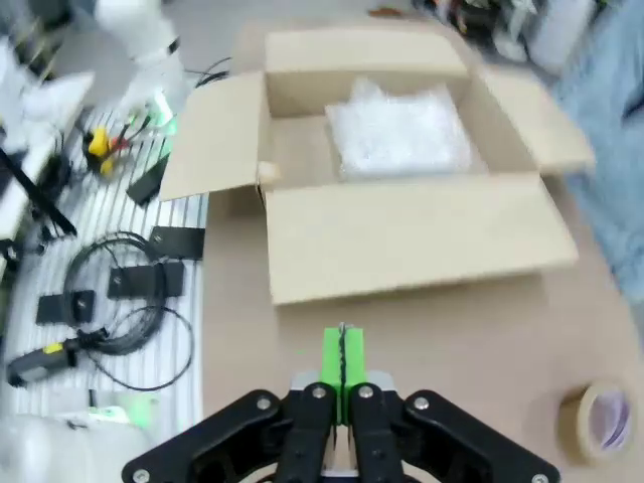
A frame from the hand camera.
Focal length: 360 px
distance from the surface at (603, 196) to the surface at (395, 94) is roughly 43 centimeters
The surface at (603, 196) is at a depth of 51 centimeters.
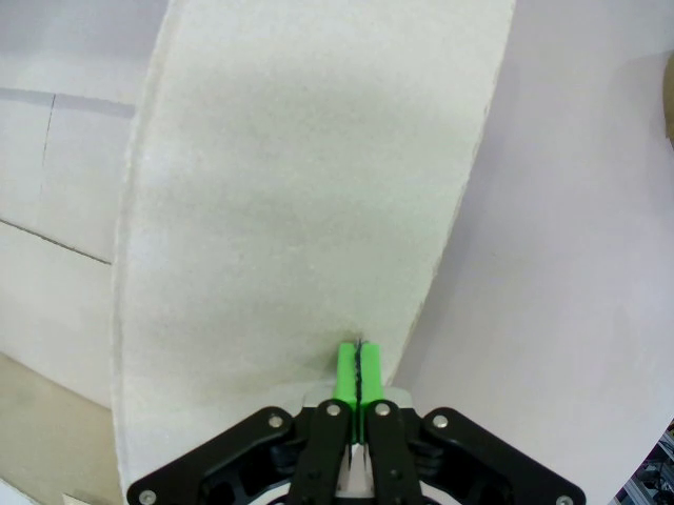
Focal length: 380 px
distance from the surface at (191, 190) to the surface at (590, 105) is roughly 23 centimeters
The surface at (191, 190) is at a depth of 10 centimeters.
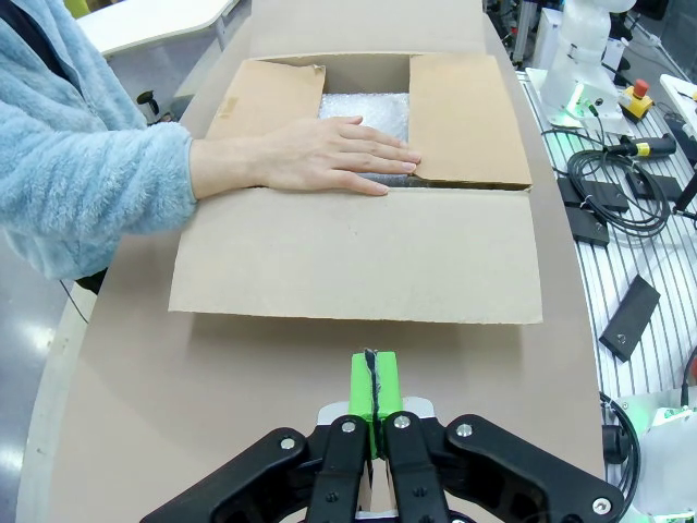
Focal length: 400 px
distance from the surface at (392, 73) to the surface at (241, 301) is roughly 39 centimeters
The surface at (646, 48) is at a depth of 251 centimeters.
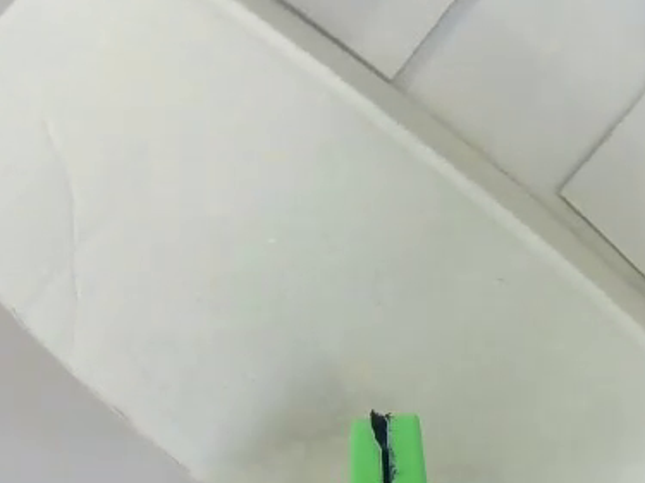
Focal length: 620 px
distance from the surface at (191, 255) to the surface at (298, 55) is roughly 8 centimeters
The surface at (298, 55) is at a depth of 21 centimeters.
